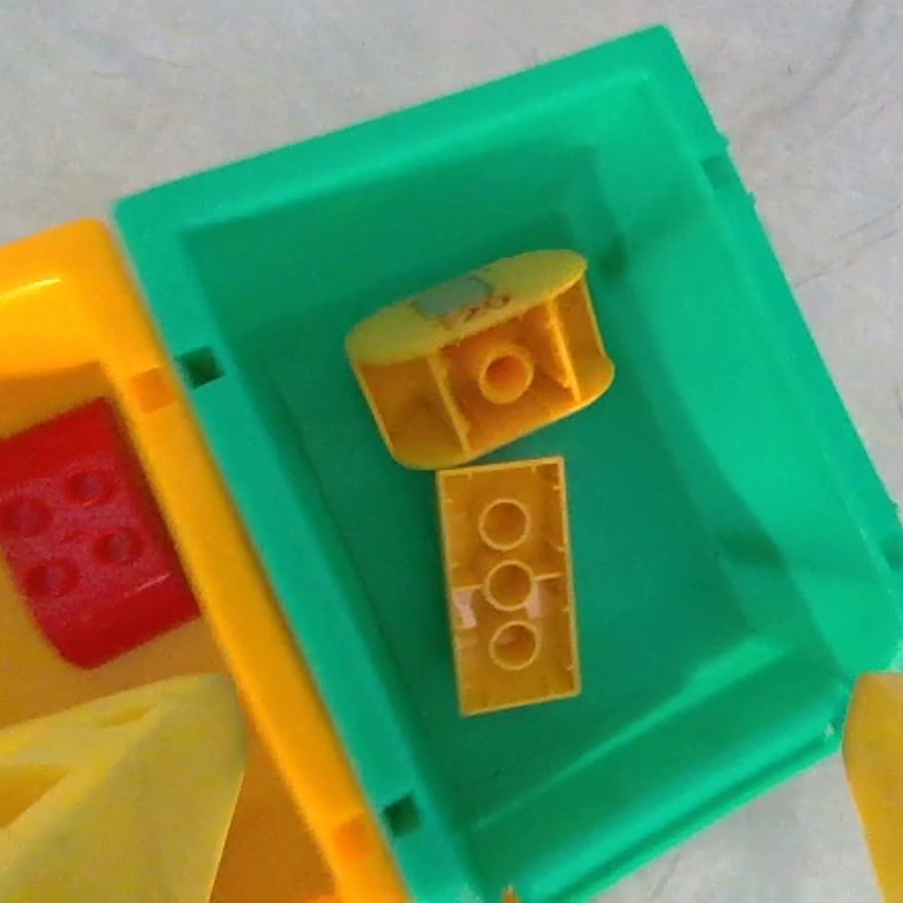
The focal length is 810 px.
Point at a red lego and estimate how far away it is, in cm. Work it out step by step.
Pixel: (76, 538)
Edge pixels: (33, 428), (136, 644)
Apparent span = sqrt((136 - 33)^2 + (644 - 428)^2) = 239 px
Actual span: about 5.9 cm
Depth = focal length * actual span / apparent span = 810 * 5.9 / 239 = 20.0 cm
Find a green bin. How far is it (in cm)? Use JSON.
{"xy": [795, 538], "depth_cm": 19.5}
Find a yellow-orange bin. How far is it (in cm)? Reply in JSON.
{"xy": [205, 515], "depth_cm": 14.4}
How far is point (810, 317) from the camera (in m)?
0.258
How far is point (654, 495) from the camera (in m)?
0.239
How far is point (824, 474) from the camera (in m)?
0.172
